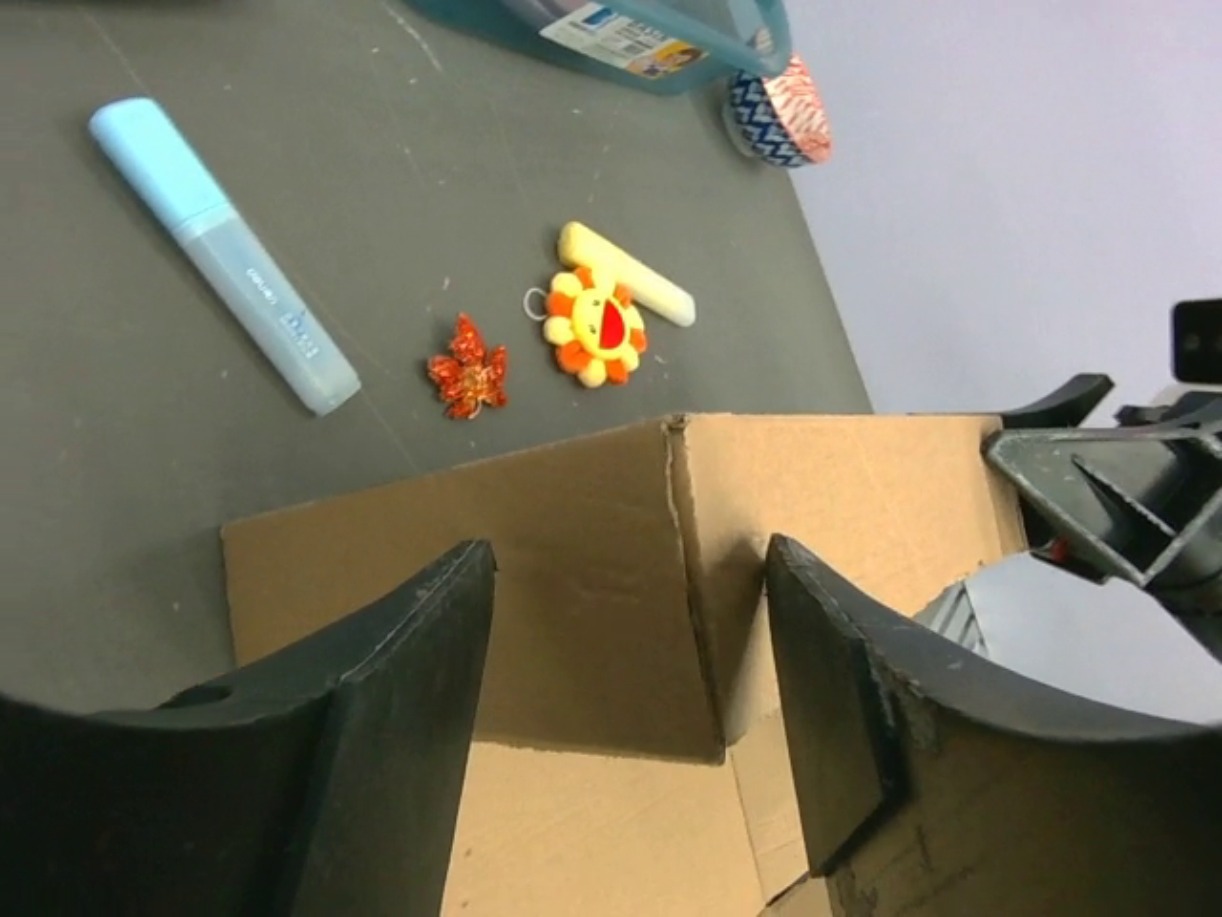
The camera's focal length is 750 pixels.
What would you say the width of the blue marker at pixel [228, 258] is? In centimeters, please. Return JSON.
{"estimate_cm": 2.3}
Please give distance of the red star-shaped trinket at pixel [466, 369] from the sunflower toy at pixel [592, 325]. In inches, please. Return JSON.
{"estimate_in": 3.4}
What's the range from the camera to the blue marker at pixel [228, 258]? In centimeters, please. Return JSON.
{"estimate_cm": 25.3}
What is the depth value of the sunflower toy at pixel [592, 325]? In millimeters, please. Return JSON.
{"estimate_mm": 392}
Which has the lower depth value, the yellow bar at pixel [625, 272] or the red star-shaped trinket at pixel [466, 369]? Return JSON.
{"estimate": "red star-shaped trinket"}
